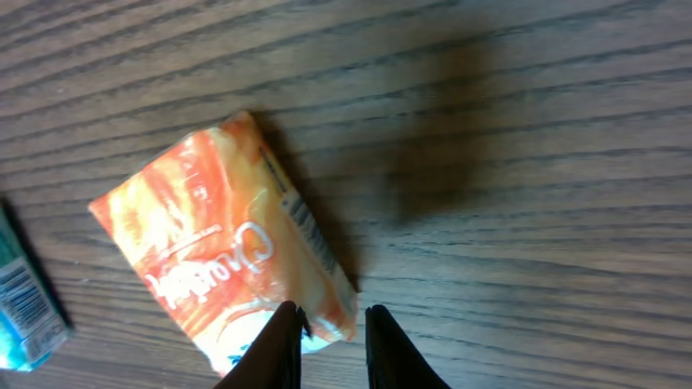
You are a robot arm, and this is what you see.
(1) Which has more distance from the camera: the spot at 450,65 or the spot at 130,289?
Solution: Looks like the spot at 130,289.
(2) Which has more distance from the camera: the spot at 664,250 or the spot at 68,269?
Solution: Looks like the spot at 68,269.
(3) Along the viewing direction, how far away is the spot at 285,158, in cm?
Solution: I'd say 11.3 cm.
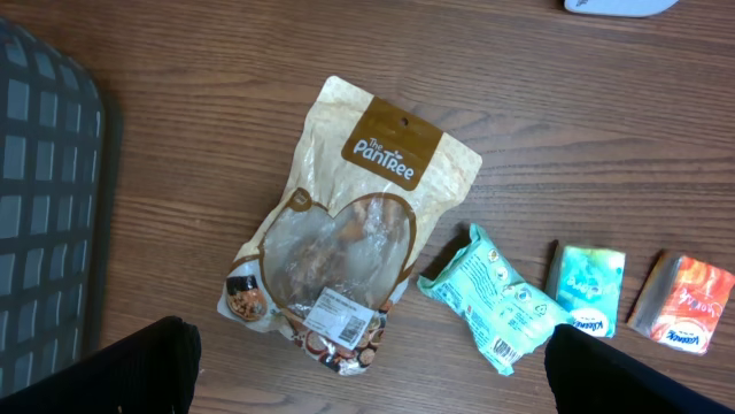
(4) Along the viewing direction, how far away is the spot at 585,232, in cm?
Solution: I'd say 33.3 cm.
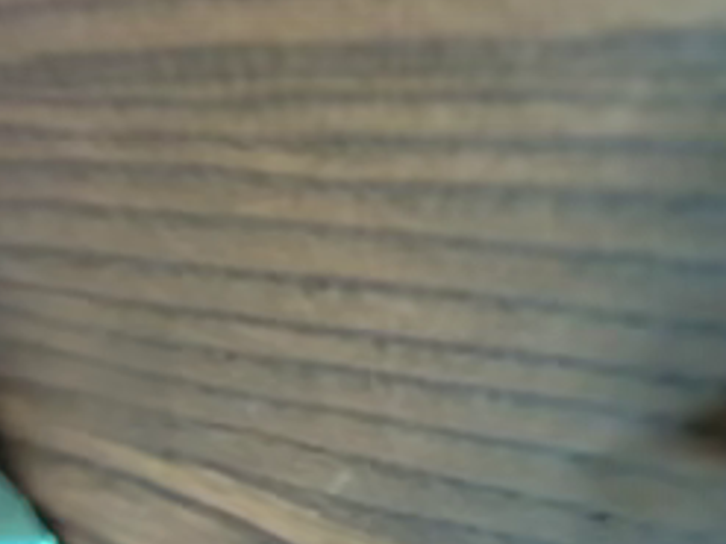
(5) Along the viewing direction, how far away is the spot at 36,513, in cm?
Solution: I'd say 18.1 cm.
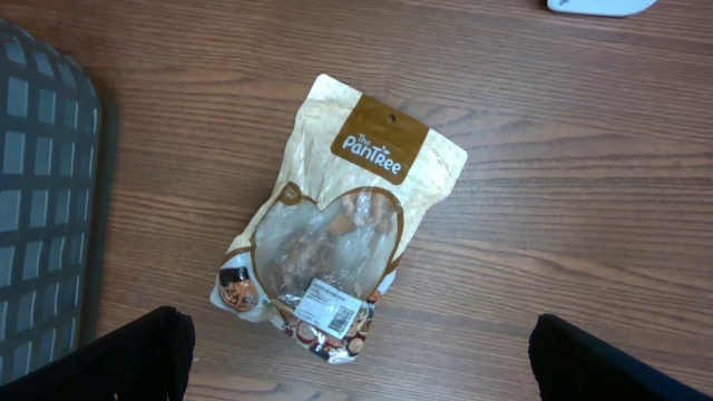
(6) Along the viewing direction, how far away is the spot at 390,246, in cm?
Solution: I'd say 33.0 cm.
